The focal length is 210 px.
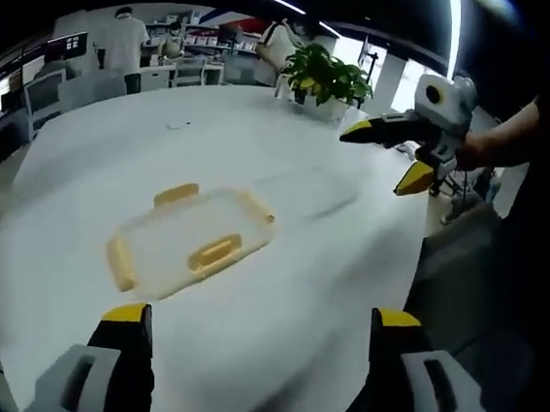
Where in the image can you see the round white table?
[276, 353]

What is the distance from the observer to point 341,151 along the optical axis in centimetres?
56.8

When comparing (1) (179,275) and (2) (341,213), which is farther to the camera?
(2) (341,213)

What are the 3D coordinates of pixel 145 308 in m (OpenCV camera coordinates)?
(-0.068, 0.054, 0.082)

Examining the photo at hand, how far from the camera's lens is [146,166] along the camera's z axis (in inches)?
11.98

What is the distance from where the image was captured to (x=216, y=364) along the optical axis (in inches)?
5.11

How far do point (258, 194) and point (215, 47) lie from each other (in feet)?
17.074

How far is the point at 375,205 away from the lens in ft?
1.272

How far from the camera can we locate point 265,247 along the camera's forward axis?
24.1 centimetres

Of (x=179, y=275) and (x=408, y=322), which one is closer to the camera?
(x=408, y=322)

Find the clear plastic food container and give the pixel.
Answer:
(188, 242)

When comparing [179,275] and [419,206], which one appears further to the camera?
[419,206]

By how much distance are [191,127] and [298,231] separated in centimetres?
38.2

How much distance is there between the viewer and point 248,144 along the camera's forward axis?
1.455 ft

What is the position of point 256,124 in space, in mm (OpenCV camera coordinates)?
(-52, -237, 565)

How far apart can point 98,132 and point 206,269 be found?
1.679 ft

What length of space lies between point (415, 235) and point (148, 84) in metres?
3.142

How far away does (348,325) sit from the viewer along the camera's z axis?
18.5 centimetres

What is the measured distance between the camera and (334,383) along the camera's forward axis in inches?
5.21
